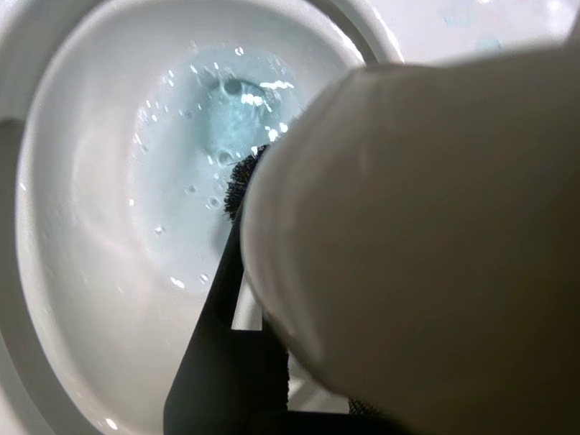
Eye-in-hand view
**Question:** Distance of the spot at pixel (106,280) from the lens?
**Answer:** 41.2cm

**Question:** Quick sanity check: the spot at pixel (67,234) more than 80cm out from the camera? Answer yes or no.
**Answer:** No

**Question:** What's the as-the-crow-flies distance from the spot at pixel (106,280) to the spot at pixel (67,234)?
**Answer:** 5.4cm

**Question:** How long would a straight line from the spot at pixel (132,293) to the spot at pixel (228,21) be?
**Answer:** 25.2cm

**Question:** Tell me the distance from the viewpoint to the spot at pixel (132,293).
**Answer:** 42.3cm

